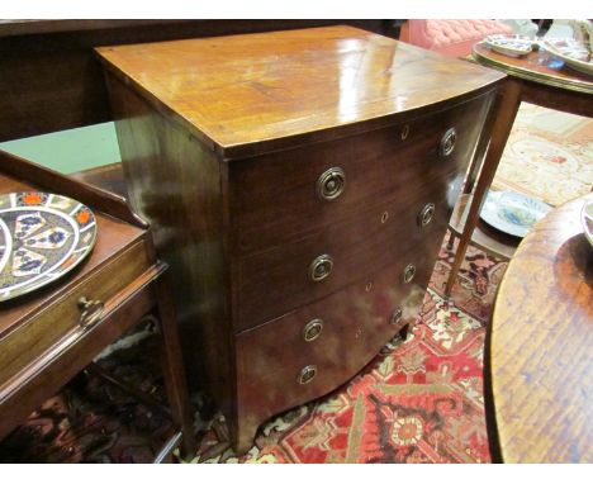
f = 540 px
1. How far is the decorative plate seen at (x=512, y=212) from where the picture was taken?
about 2.0 meters
